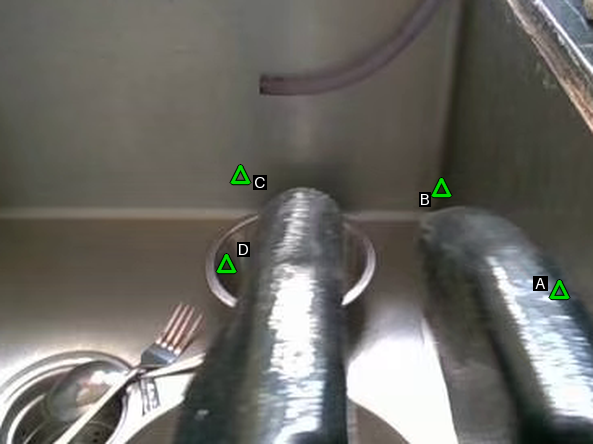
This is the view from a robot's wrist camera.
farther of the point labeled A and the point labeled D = the point labeled D
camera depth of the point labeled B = 48 cm
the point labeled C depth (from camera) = 53 cm
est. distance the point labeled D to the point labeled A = 41 cm
